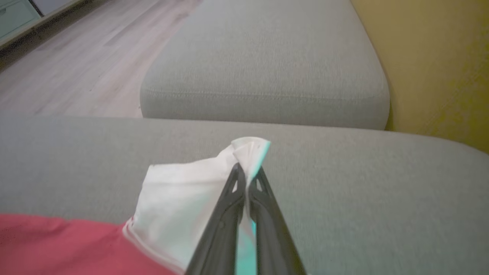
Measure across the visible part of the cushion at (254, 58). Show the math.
Real size ≈ 49.5 cm
Opposite edges: (160, 54), (380, 65)
Size in pixels = sqrt((380 - 160)^2 + (65 - 54)^2) = 220 px
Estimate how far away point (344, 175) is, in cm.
20.8
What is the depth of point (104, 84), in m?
1.060
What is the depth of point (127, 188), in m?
0.211
